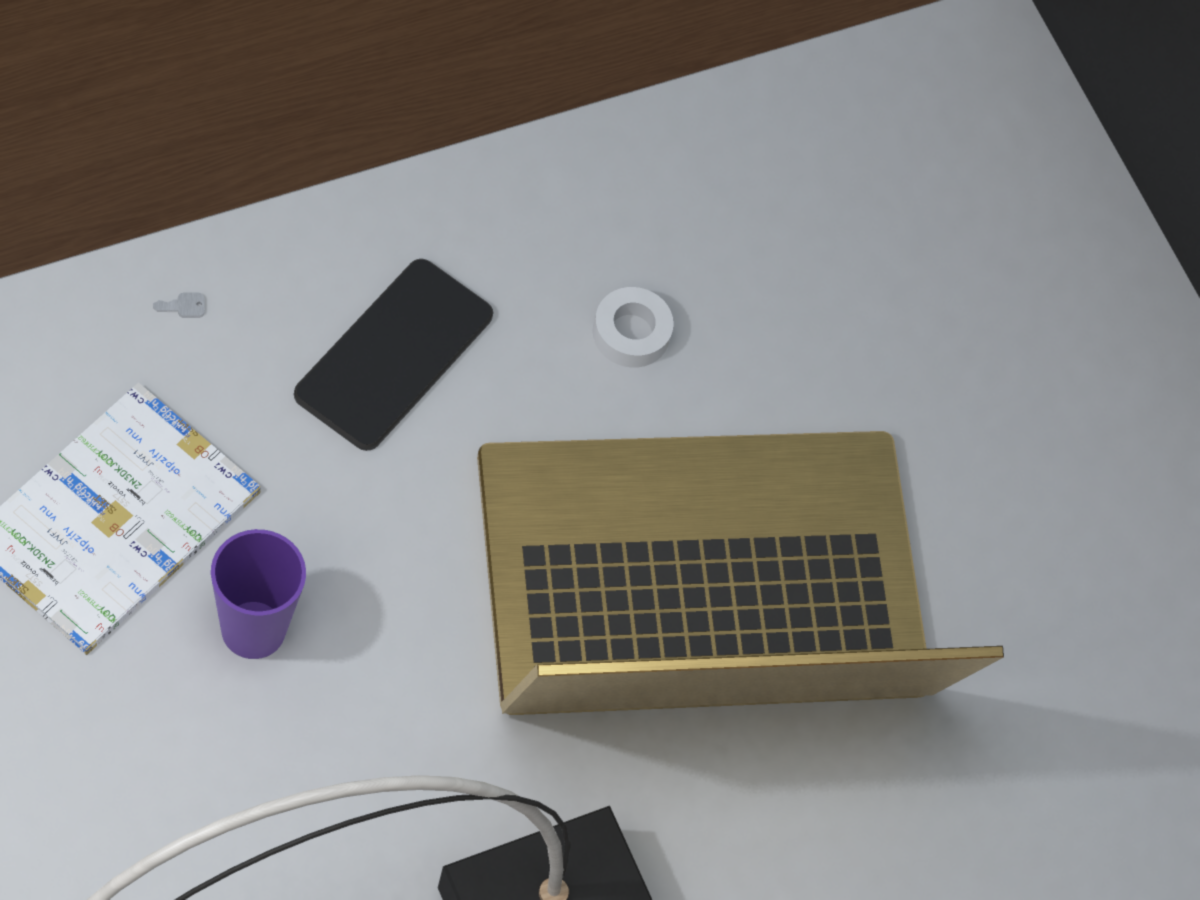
The camera is separated from the spot at pixel (x=1174, y=128) by 8 feet.
The camera is separated from the laptop at (x=705, y=574) by 8 feet.
Measured in 3D, the distance from the spot at pixel (x=1071, y=819) to the laptop at (x=705, y=574) is 1 foot.
Measured from the camera, the phone at (x=393, y=354) is 8 feet away.
Along the camera's viewing axis, the spot at pixel (x=260, y=467) is 8 feet out.
The range from the camera to the book at (x=116, y=517) is 8 feet.
Seen from the camera, the spot at pixel (x=840, y=398) lies at a depth of 8 feet.
